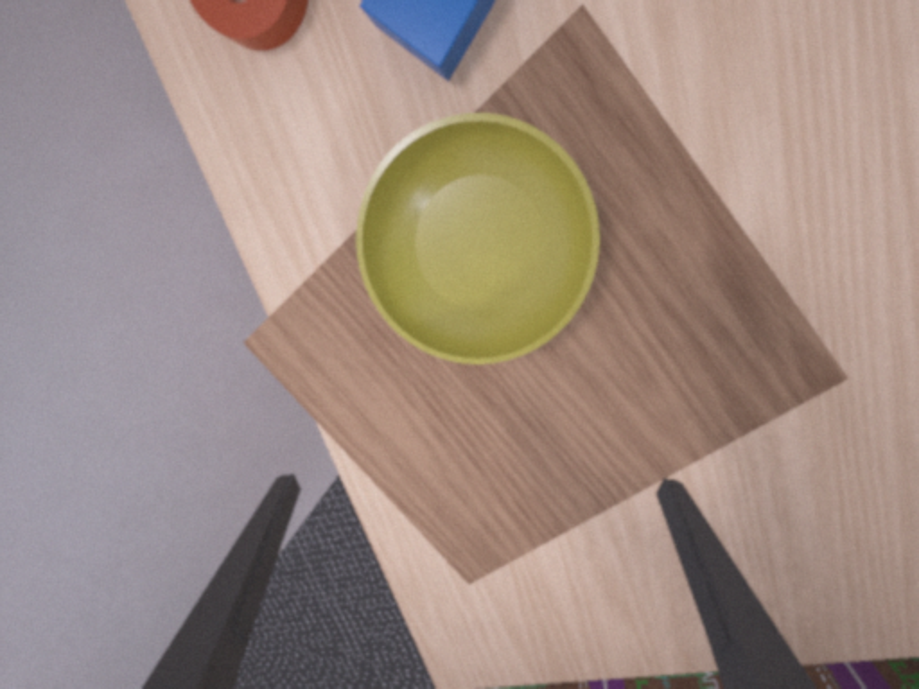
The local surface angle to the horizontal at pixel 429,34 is 0 degrees.
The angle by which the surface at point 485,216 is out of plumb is 90 degrees.
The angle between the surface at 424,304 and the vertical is 53 degrees.
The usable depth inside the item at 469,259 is 3 centimeters.
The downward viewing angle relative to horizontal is 71 degrees.
